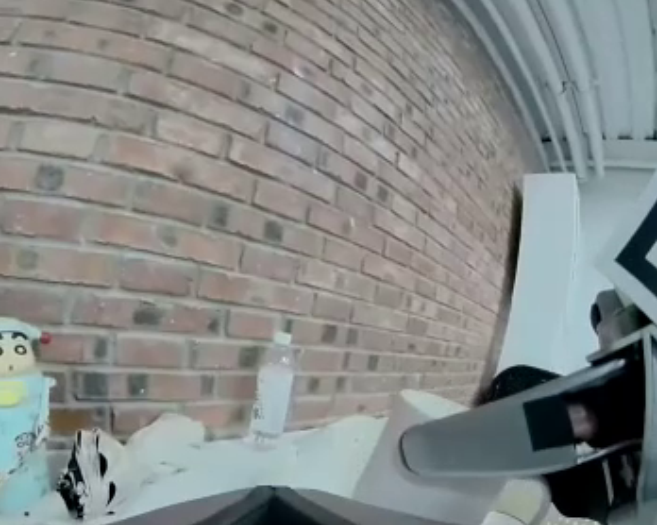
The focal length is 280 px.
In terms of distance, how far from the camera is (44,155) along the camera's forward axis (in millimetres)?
280

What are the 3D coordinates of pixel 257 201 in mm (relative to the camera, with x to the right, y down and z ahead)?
(-119, -110, 501)

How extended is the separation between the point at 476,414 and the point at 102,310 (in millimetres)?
438

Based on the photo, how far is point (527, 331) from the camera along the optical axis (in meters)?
1.227

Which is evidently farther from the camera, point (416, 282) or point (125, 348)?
point (416, 282)

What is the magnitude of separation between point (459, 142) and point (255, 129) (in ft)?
2.689

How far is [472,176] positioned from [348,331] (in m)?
0.843

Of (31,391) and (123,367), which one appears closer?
(31,391)

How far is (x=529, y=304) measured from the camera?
4.134 ft

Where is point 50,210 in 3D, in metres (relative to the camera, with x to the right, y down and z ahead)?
(-0.359, -0.099, 0.284)

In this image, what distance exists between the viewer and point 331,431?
288mm

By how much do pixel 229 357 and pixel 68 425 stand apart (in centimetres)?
29.0

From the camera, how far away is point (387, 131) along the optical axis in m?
0.752

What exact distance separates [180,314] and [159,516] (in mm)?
394

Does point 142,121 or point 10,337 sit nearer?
point 10,337

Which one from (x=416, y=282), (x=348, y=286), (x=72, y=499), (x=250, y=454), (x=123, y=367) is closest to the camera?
(x=72, y=499)

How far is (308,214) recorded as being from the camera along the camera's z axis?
575 mm

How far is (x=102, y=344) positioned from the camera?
31.7cm

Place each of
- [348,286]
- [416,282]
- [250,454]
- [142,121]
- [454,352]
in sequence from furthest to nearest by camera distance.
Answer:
1. [454,352]
2. [416,282]
3. [348,286]
4. [250,454]
5. [142,121]

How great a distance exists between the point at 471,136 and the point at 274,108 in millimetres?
894

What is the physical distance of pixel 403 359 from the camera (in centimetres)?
81.1

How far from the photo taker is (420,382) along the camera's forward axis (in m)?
0.889

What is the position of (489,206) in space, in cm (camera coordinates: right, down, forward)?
(69.0, -26.2, 123.7)
